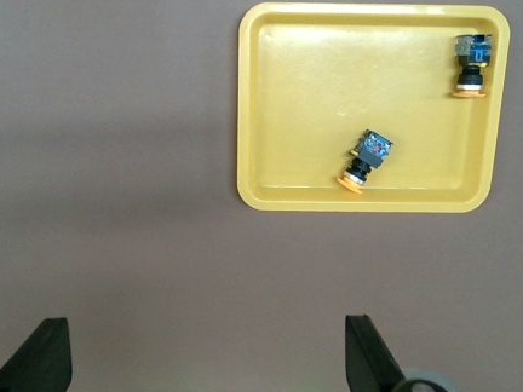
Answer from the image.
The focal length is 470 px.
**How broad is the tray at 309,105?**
13.2 in

